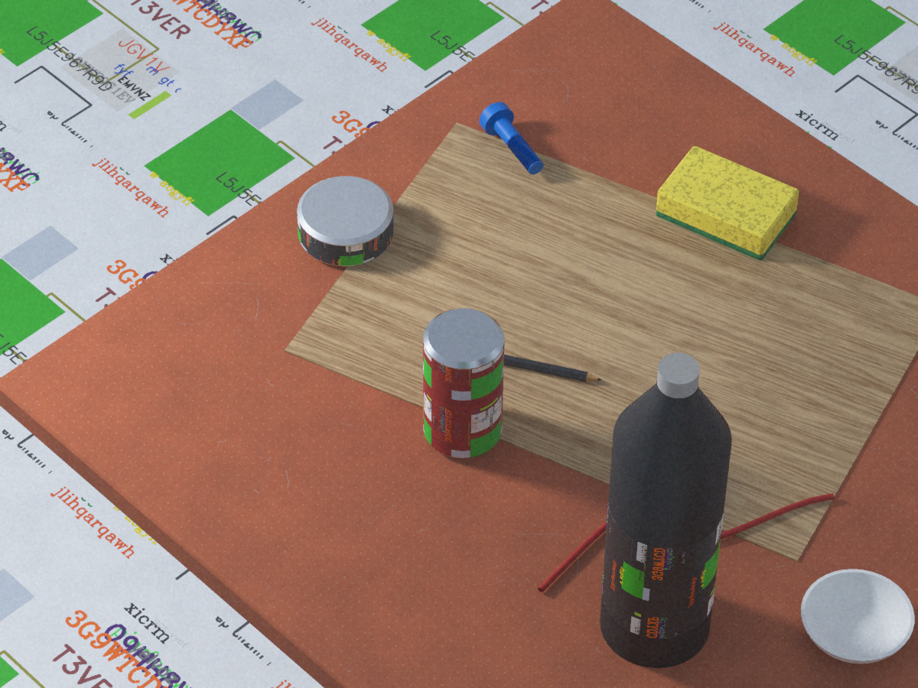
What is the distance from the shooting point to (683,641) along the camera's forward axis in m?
2.35

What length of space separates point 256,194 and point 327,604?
158.7 centimetres

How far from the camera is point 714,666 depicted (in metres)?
2.38

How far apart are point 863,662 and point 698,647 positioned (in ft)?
0.43

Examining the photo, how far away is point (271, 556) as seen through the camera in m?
2.44

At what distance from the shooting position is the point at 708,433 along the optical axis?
2.20 metres

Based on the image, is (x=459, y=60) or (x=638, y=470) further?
(x=459, y=60)

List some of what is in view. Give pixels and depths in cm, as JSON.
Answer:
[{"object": "can", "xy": [463, 382], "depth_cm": 243.3}, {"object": "pencil", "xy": [549, 368], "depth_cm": 256.6}]

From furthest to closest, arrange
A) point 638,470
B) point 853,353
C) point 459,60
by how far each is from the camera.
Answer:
1. point 459,60
2. point 853,353
3. point 638,470

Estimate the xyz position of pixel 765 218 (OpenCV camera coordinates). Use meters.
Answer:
(0.270, -0.111, 2.652)

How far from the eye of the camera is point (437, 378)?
8.007ft

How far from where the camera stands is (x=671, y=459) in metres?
2.19

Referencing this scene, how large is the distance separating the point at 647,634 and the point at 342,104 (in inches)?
71.72

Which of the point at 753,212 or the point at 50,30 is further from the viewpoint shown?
the point at 50,30

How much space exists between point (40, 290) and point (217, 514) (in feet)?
4.62

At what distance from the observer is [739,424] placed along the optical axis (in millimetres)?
2537

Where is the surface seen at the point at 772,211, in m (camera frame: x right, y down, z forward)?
(0.277, -0.117, 2.658)

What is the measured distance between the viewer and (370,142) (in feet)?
9.05
